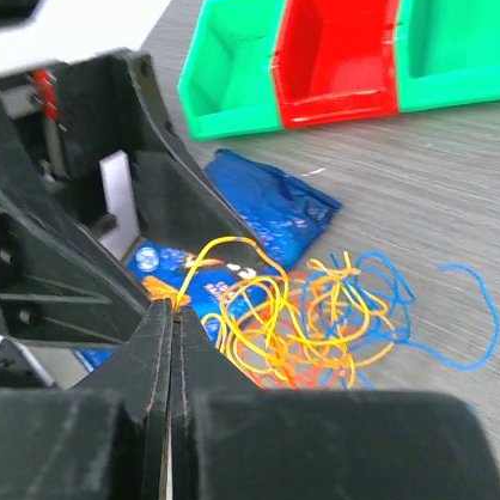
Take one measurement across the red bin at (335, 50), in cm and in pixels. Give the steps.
Real size ≈ 11.9 cm
Edge pixels: (276, 49), (394, 49)
Apparent size = 394 - 276 = 118 px
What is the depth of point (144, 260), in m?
0.55
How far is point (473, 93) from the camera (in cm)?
40.3
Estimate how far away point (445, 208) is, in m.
0.41
